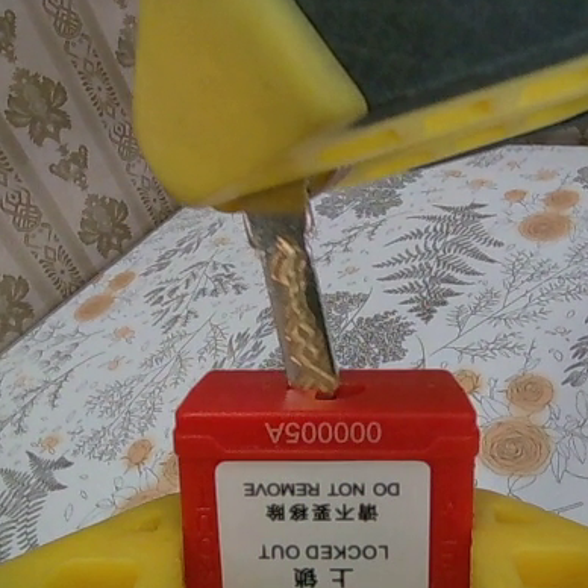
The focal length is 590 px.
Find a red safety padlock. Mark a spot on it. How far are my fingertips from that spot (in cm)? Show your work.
Where the fingertips would meet: at (325, 524), depth ~ 9.4 cm
Red safety padlock: at (328, 508), depth ~ 7.4 cm
Ahead = object depth - fingertip depth = 7.4 - 9.4 = -2.0 cm
Right of the fingertips ~ 0.0 cm
Down from the fingertips ~ -0.9 cm
Distance = sqrt(ahead**2 + right**2 + down**2) = sqrt((-2.0)**2 + 0.0**2 + (-0.9)**2) = 2.2 cm
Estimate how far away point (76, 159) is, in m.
0.61
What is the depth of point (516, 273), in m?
0.44
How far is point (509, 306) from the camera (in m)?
0.41
